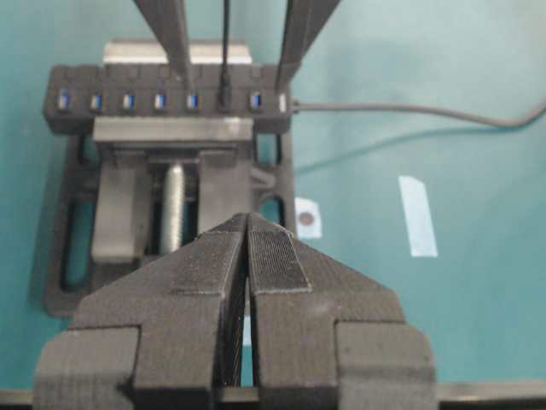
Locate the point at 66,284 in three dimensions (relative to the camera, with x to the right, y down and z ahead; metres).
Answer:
(-0.125, 0.053, 0.344)

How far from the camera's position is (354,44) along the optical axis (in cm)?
45.1

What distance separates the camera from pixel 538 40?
1.520 ft

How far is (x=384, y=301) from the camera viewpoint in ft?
0.28

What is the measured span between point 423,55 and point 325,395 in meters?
0.42

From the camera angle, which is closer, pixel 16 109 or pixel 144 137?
pixel 144 137

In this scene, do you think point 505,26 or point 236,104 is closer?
point 236,104

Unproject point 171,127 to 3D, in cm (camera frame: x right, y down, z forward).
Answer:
(-5.7, -4.6, 33.9)

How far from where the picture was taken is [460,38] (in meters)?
0.46

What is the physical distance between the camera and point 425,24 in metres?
0.47

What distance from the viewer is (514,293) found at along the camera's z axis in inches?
14.01

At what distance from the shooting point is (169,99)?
347 mm

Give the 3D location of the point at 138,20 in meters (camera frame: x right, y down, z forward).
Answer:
(-0.104, -0.152, 0.454)

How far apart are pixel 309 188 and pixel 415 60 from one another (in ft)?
0.51

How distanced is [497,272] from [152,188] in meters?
0.24

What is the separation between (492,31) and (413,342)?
1.502 ft

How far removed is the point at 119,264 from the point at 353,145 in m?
0.19

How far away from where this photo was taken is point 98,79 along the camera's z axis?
354 mm

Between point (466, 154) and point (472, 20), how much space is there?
141mm

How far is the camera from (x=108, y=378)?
74mm

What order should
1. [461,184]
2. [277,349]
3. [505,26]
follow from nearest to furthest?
[277,349] < [461,184] < [505,26]

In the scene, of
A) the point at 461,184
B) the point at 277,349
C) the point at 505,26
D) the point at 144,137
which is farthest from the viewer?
the point at 505,26

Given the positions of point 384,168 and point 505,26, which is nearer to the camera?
point 384,168
